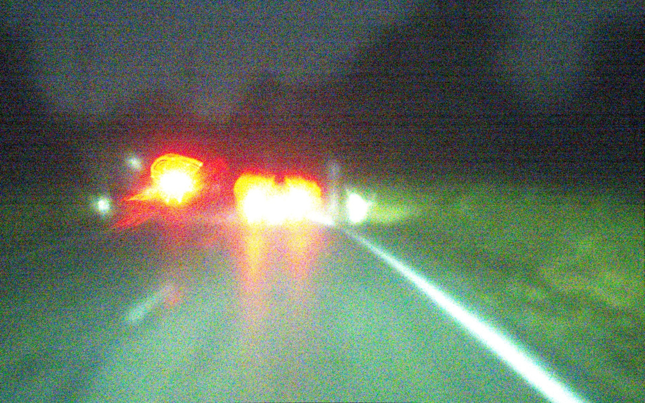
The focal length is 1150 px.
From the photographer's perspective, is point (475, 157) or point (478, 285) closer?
point (478, 285)

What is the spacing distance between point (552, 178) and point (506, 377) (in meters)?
26.8

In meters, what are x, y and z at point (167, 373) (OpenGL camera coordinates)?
(-1.22, -1.40, -9.17)

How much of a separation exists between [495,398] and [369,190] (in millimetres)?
35700

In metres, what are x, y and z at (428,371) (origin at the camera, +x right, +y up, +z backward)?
(0.86, -1.38, -9.19)

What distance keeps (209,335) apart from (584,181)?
2298 centimetres

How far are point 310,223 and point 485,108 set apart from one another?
16.4 m

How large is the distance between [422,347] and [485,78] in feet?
121

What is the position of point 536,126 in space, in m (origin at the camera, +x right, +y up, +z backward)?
(7.68, 2.52, -40.93)

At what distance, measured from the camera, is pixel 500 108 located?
4684cm

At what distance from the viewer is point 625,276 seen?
1865 centimetres

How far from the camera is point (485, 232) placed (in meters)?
34.4

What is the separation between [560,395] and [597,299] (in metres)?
7.98

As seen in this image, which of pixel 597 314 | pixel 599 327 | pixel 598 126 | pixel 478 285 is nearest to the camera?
pixel 599 327

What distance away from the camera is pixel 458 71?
1835 inches

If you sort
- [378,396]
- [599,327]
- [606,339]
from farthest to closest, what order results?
[599,327]
[606,339]
[378,396]

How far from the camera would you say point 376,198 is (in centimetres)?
4359

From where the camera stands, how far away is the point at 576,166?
3268cm

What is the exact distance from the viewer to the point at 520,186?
39388mm

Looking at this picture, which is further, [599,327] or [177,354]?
[599,327]

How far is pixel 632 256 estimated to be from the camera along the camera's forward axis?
2125 cm

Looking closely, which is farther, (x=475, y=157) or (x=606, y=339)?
(x=475, y=157)

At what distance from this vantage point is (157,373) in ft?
29.7
